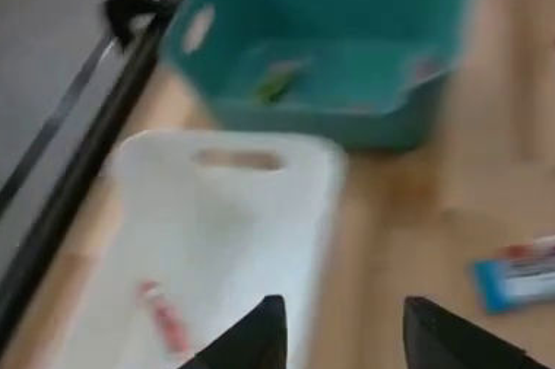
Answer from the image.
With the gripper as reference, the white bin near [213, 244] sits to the left.
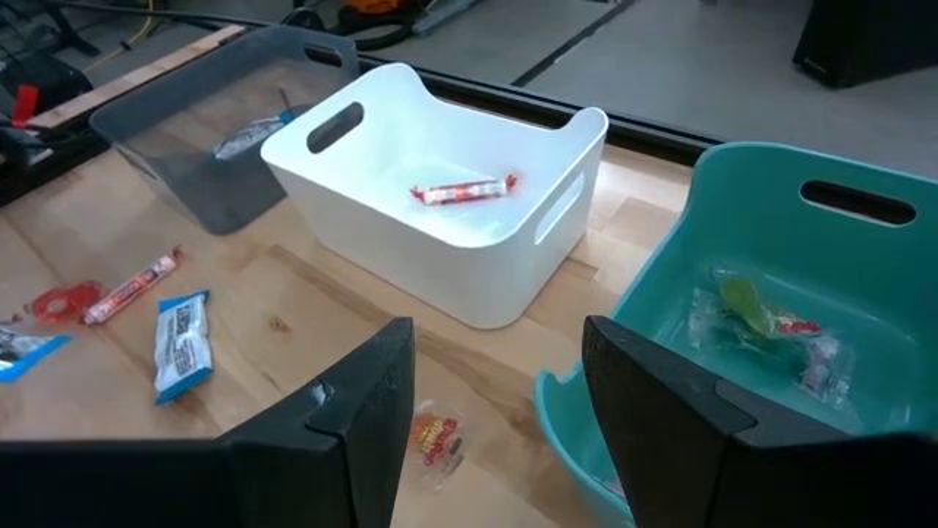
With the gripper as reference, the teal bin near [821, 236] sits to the right.
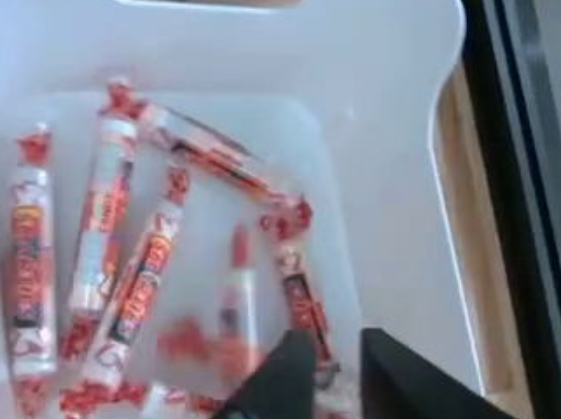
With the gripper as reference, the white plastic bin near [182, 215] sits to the left.
